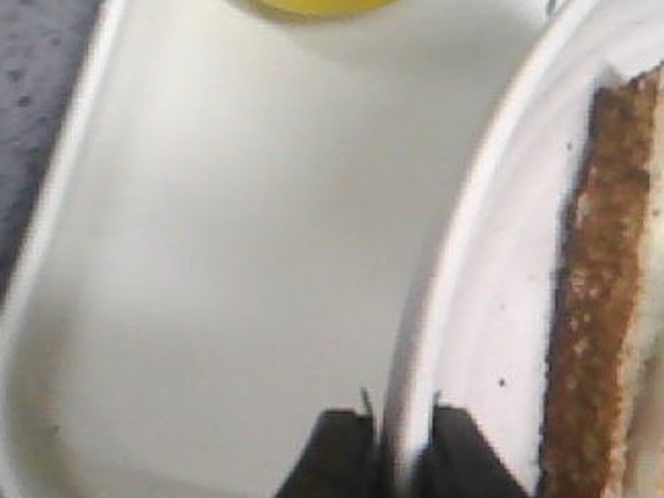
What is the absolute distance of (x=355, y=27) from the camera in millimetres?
271

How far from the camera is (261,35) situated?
0.251 meters

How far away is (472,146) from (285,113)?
0.441ft

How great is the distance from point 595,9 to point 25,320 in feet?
0.387

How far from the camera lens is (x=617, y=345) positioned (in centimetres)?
14.5

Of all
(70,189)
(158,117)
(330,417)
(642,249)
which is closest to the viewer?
(330,417)

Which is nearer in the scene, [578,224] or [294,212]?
[578,224]

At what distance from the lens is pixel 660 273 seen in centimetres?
14.6

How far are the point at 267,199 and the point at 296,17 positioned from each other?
0.050m

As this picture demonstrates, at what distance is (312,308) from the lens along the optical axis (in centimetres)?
24.7

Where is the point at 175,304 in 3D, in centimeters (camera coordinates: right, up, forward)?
(-3.4, -1.2, 22.4)

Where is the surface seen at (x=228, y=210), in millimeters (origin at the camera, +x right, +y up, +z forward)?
(-24, 9, 237)

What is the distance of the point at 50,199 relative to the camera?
197 millimetres

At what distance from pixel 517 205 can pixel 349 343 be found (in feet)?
0.345

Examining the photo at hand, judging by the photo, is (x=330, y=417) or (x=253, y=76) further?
(x=253, y=76)

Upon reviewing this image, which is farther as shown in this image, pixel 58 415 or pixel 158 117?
pixel 158 117

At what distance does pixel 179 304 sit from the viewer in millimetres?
225

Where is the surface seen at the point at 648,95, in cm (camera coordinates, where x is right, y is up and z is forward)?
(4.8, 2.3, 14.9)

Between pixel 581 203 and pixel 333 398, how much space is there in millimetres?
107

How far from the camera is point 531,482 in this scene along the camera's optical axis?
0.152 metres

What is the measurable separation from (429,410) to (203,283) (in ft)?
0.396

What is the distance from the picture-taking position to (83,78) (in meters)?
0.207

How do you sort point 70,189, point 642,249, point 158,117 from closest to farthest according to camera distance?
point 642,249
point 70,189
point 158,117
